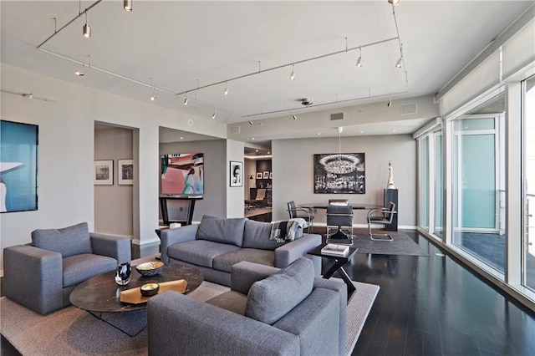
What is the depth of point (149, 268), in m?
2.89
